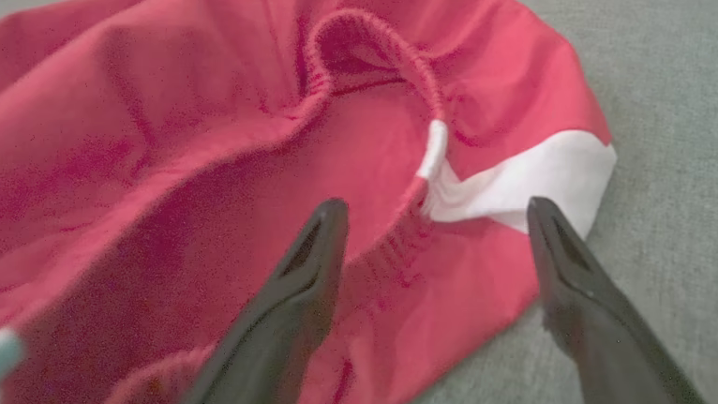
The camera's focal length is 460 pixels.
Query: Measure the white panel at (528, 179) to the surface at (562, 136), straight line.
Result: Roughly 1.6 cm in a straight line.
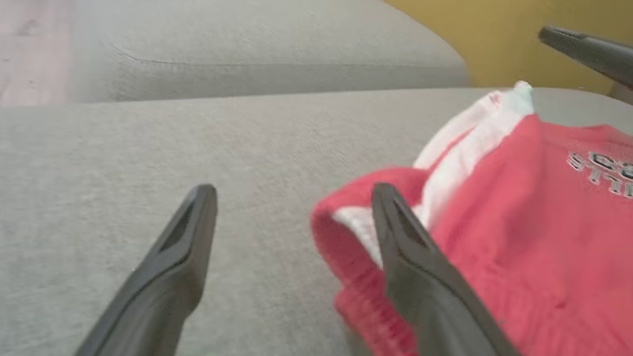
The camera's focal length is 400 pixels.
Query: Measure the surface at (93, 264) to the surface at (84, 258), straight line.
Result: Roughly 0.5 cm in a straight line.
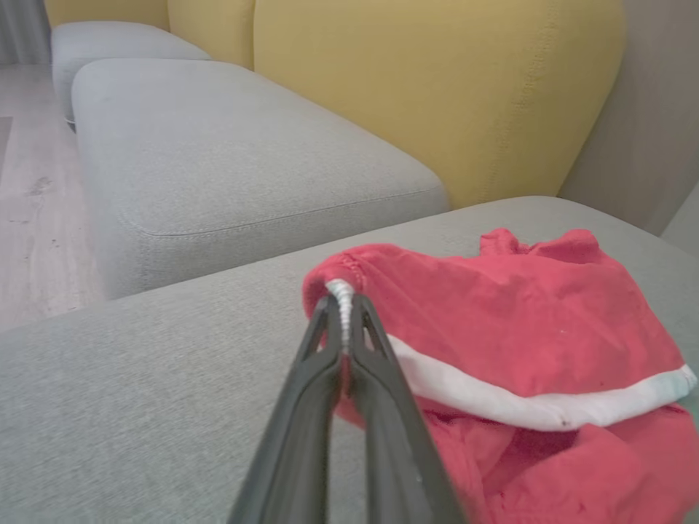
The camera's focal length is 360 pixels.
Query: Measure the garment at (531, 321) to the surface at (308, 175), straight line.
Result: Roughly 41.4 cm in a straight line.
